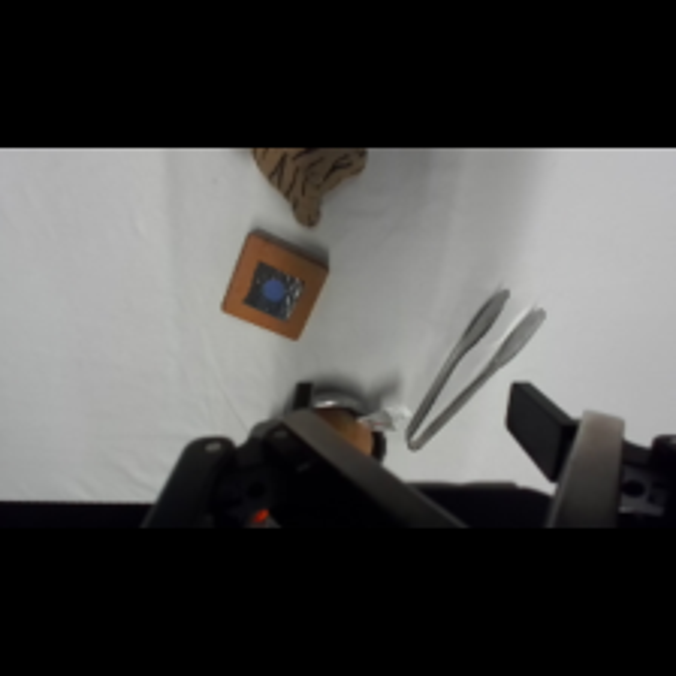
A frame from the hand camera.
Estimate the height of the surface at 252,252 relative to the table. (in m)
About 0.037 m.

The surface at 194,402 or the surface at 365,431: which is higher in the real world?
The surface at 365,431.

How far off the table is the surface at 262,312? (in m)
About 0.037 m.

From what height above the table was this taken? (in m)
About 0.421 m.

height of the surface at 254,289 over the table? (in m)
About 0.037 m.

